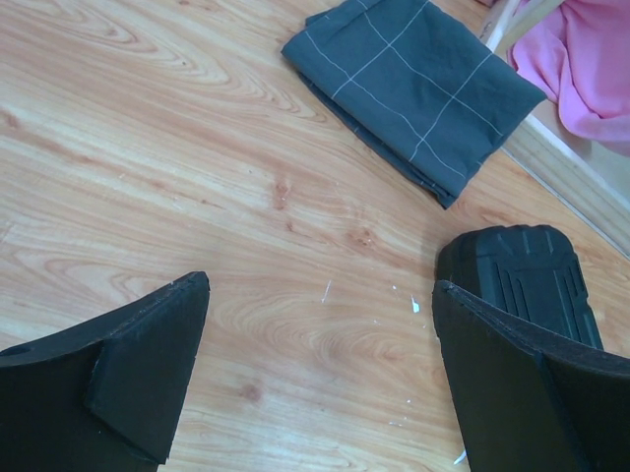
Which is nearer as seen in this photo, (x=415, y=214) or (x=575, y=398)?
(x=575, y=398)

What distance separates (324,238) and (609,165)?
48.8 centimetres

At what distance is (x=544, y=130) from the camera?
44.5 centimetres

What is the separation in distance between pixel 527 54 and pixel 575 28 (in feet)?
0.227

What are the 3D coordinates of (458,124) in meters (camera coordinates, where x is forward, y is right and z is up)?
(0.427, 0.153, 0.129)

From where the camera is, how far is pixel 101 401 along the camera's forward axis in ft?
0.259

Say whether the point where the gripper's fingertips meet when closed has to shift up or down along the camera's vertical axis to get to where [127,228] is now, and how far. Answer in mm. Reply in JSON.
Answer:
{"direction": "up", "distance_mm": 27}

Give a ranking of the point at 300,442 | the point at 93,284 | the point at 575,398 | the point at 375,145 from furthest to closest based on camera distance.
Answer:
1. the point at 375,145
2. the point at 300,442
3. the point at 93,284
4. the point at 575,398

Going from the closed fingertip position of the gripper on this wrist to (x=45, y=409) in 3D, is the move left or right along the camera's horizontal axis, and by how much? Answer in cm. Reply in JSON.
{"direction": "left", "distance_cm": 4.5}

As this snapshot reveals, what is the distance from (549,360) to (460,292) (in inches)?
2.08

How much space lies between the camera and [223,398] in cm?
28.6

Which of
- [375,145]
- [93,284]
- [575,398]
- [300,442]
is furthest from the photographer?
[375,145]

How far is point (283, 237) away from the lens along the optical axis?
340 mm

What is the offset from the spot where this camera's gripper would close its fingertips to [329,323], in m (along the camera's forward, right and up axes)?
(0.185, 0.008, -0.054)

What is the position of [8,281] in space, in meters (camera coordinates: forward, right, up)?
(0.255, -0.210, -0.028)

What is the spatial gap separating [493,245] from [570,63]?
14.96 inches

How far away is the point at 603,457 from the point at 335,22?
435mm

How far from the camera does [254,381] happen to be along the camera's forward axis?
0.298m

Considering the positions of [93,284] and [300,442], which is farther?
[300,442]

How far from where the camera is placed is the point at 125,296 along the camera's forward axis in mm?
280

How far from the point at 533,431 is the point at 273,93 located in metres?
0.362

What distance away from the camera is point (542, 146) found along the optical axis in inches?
17.84

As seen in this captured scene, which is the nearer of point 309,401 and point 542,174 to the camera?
point 309,401

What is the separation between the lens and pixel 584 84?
0.536m

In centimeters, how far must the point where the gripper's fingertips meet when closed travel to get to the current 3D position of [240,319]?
17.6

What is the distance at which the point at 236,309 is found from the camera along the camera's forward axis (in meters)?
0.308

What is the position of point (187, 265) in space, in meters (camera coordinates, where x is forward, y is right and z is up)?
(0.302, -0.105, -0.020)
